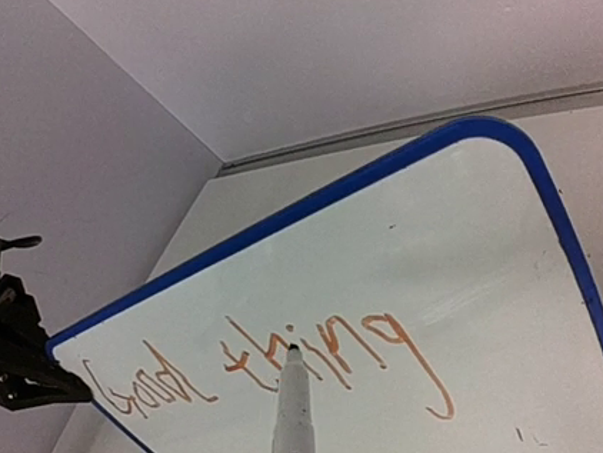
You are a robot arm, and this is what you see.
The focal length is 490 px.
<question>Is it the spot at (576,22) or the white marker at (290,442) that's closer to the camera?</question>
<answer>white marker at (290,442)</answer>
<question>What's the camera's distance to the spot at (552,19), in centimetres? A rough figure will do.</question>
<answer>41</answer>
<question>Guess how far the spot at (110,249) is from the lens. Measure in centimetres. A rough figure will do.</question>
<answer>79</answer>
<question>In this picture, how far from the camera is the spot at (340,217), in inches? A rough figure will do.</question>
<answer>7</answer>
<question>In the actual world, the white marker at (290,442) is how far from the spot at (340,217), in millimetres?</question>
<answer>89</answer>
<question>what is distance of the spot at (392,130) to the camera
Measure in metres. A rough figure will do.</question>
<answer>0.63</answer>
